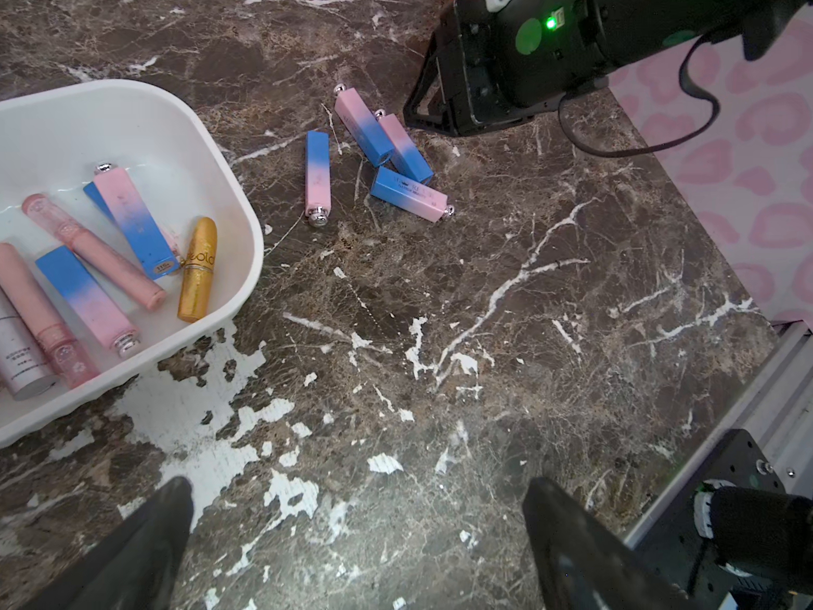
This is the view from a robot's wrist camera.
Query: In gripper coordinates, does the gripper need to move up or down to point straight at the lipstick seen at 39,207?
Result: You'd move up.
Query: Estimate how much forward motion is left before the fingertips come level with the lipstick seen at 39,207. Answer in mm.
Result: Still 172 mm.
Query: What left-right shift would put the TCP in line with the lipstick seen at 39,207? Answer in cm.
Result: Best guess: 21.6 cm to the left.
